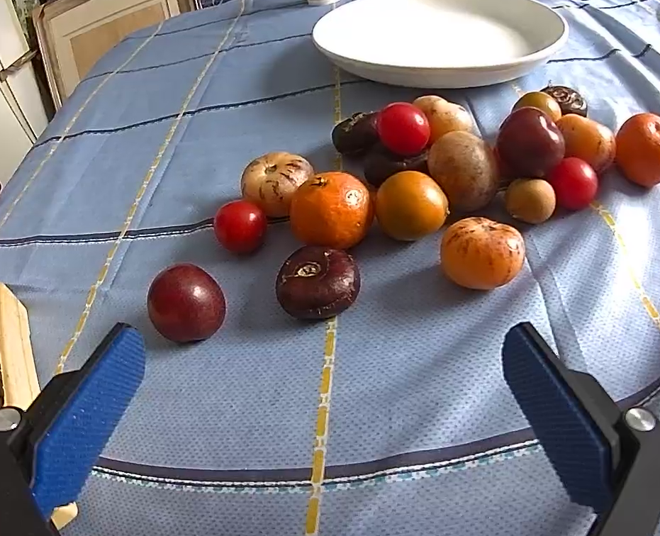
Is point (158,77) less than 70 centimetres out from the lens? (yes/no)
yes
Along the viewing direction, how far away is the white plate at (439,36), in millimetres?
~408 millimetres
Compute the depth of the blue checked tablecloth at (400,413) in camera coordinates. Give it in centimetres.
~16.8 centimetres
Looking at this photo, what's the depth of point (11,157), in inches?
~46.9 inches
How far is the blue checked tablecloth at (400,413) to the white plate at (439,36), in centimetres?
~39.6 centimetres
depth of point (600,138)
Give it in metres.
~0.217 metres
